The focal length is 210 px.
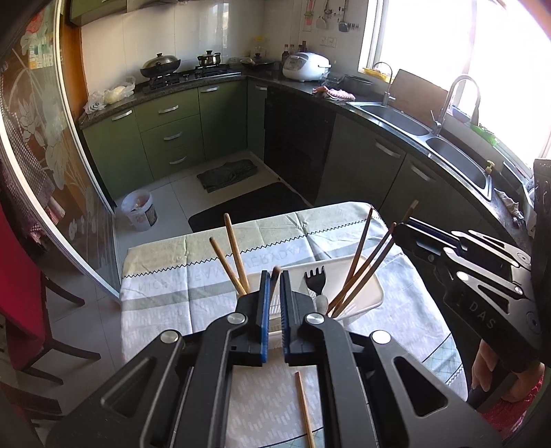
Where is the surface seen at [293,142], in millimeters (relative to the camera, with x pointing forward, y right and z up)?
(1291, 125, 534)

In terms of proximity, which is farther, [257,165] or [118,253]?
[257,165]

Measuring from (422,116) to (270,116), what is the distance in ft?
3.335

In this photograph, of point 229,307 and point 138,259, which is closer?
point 229,307

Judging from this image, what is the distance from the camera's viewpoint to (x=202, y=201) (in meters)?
1.517

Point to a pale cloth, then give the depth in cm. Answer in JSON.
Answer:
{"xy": [207, 255], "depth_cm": 39.5}

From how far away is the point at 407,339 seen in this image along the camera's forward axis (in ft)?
0.960

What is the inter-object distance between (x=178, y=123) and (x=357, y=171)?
1.264 m

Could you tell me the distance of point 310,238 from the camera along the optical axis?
1.426ft

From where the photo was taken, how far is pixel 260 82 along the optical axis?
4.097 ft

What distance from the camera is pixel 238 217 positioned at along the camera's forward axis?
1419mm

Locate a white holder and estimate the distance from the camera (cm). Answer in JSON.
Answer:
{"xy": [365, 296], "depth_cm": 19.5}

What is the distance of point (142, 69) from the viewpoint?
1.001 m

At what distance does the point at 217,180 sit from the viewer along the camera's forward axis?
1671mm

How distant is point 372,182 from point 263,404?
3.157 feet

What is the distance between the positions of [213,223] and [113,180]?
90.8cm

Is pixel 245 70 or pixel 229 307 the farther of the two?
pixel 245 70

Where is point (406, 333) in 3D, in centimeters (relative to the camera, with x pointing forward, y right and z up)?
(30.1, 24.9, -20.1)

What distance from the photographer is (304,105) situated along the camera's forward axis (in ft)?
3.429

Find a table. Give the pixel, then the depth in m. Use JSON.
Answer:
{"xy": [155, 310], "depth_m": 0.311}
